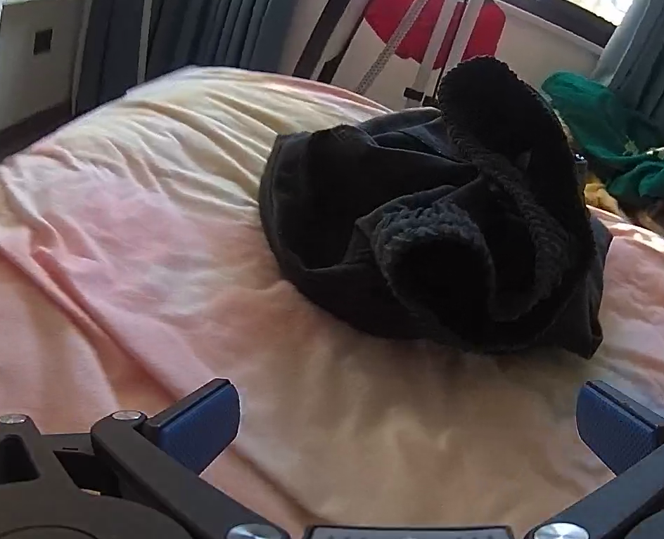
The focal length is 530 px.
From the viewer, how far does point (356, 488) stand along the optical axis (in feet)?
0.84

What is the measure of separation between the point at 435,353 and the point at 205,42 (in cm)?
169.0

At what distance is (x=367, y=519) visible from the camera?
0.24 meters

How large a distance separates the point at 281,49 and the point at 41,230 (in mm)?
1626

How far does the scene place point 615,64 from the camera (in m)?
1.44

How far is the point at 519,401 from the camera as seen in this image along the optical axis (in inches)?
13.76

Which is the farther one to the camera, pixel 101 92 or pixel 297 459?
pixel 101 92

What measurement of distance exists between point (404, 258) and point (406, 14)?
102.7cm

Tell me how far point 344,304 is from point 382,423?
84mm

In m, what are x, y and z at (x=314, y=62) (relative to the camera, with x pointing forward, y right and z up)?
(1.040, -0.046, 0.427)

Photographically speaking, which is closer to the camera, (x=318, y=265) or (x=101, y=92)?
(x=318, y=265)

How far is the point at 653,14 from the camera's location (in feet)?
4.29

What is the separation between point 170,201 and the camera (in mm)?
407

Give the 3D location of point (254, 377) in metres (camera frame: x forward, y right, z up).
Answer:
(0.288, -0.044, -0.060)

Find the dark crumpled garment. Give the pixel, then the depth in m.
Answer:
(433,220), 0.297 m

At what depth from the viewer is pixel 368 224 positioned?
0.33 meters

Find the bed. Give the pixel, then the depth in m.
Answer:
(88, 220), 0.342 m

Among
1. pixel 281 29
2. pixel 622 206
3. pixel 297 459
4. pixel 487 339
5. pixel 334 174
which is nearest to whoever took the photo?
pixel 297 459

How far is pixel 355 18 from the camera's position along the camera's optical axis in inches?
45.52
